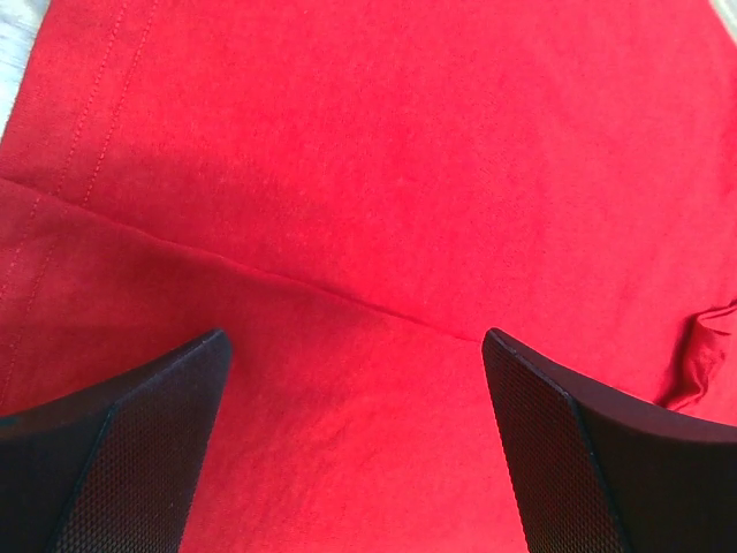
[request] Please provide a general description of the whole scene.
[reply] A piece of red fabric, with a double line of stitching near its left edge, fills most of the view. Two dark, textured gripper fingers extend into the lower part of the image, and the fabric shows a long fold and a small crumpled area at the right. Small portions of a pale surface are visible at the upper corners.
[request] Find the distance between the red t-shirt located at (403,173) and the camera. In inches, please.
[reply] about 7.0 inches
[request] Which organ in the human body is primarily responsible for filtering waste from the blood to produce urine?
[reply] The kidneys filter waste from the blood to produce urine.
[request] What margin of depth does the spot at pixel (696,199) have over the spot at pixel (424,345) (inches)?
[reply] about 3.9 inches
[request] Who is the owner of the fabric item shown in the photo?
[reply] The photo cannot show this.
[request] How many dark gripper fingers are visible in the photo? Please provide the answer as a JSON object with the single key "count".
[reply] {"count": 2}
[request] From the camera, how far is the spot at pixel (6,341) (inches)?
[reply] about 4.8 inches
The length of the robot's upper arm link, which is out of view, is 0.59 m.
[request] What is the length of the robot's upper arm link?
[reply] The robot's upper arm link is 0.59 m long.
